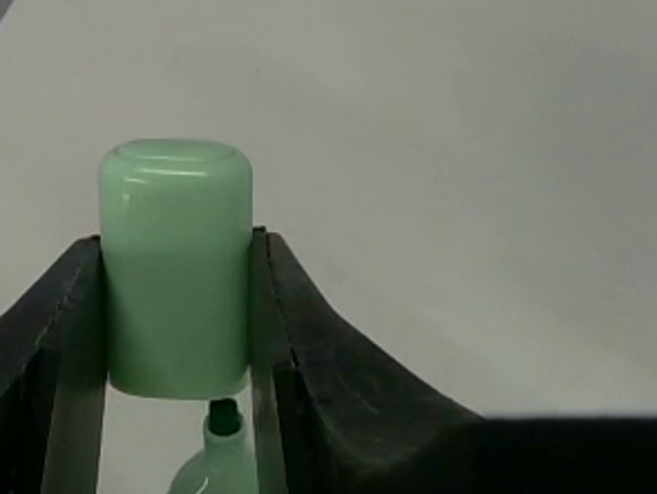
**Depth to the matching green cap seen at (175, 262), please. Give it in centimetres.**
13.6 centimeters

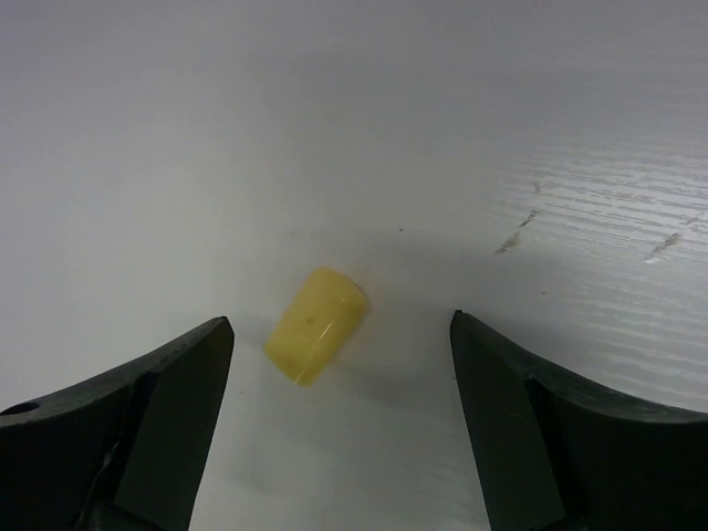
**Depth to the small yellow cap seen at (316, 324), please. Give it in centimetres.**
15.5 centimeters

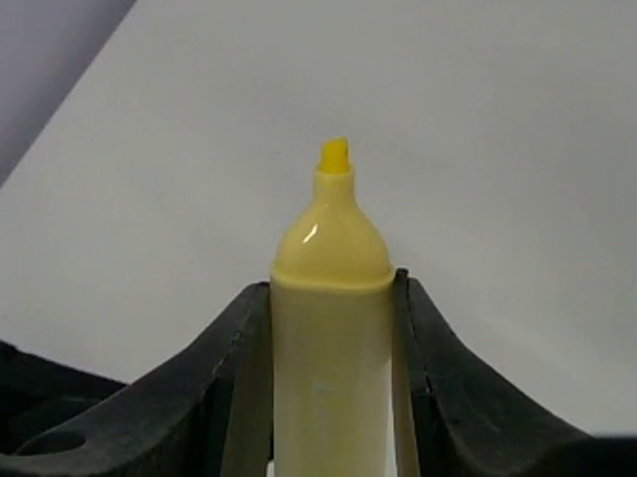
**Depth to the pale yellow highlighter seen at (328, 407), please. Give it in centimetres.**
14.8 centimeters

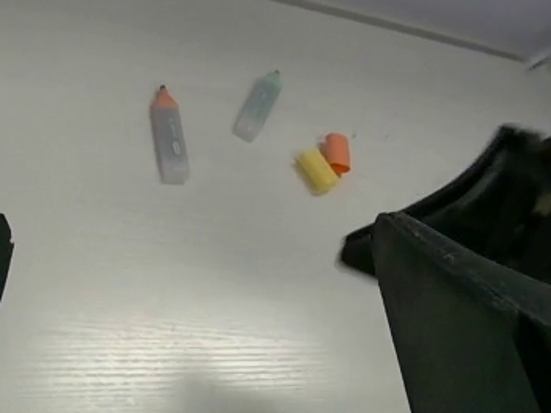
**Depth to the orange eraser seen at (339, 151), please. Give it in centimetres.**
61.0 centimeters

